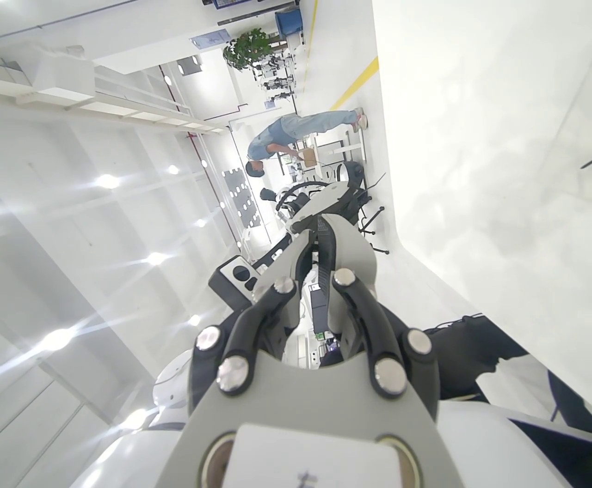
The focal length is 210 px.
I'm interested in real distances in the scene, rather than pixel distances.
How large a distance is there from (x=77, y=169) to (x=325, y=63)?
459.1 centimetres

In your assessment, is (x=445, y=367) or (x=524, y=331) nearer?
(x=524, y=331)

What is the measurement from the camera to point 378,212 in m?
2.783

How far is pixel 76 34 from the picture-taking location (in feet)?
11.801

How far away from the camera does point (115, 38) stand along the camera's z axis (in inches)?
146.42

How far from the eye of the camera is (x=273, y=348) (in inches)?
3.05

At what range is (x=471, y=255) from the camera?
301 millimetres

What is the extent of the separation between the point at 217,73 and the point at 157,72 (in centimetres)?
149.4

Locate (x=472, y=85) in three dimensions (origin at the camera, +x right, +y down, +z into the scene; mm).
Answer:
(186, -167, 242)

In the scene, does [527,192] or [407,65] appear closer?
[527,192]

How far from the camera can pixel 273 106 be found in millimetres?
6528

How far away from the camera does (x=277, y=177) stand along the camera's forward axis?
237.05 inches

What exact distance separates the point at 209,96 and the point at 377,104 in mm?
6215

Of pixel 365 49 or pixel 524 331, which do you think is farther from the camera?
pixel 365 49

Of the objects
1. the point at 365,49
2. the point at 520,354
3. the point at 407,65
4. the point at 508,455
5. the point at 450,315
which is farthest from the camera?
the point at 365,49

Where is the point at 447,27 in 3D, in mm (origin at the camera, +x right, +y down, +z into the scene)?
(168, -253, 259)

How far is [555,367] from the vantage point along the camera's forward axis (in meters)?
0.221

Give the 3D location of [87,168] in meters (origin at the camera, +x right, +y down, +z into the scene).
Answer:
(-3.979, -1.051, 3.623)

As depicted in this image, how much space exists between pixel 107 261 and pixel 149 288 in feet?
2.767

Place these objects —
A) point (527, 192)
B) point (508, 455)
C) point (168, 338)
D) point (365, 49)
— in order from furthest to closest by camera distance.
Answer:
point (168, 338), point (365, 49), point (508, 455), point (527, 192)

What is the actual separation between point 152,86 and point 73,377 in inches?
238.83

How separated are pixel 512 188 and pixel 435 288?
5.918 ft

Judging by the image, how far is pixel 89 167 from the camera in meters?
3.657
